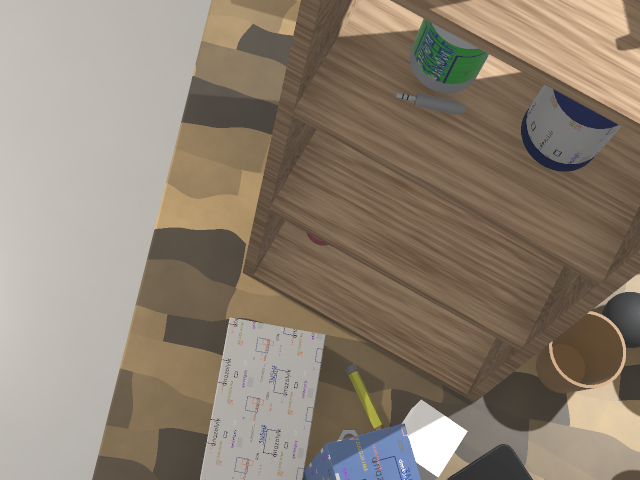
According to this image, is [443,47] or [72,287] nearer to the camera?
[443,47]

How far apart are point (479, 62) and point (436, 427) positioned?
45.5 cm

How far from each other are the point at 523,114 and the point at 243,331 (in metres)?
0.430

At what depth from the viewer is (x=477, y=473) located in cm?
125.0

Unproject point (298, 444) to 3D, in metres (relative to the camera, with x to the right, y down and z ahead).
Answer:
(-0.020, 0.192, 1.209)

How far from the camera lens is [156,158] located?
1959 millimetres

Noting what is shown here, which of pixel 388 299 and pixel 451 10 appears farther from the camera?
pixel 388 299

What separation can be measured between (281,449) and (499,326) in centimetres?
25.8

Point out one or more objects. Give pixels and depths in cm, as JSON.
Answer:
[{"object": "cube", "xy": [432, 439], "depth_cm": 121.0}, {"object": "cup", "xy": [583, 356], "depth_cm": 130.0}]

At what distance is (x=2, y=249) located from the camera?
1.889 m

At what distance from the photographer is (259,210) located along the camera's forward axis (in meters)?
1.105

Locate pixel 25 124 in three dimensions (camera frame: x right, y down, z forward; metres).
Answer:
(-0.445, -0.175, 1.951)

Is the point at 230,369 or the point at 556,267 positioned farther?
the point at 230,369

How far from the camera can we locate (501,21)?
693 mm

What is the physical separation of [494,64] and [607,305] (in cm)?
45.0

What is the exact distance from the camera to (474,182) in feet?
2.913

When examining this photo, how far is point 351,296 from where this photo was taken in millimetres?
1286

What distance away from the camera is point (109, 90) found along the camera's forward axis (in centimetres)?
198.3
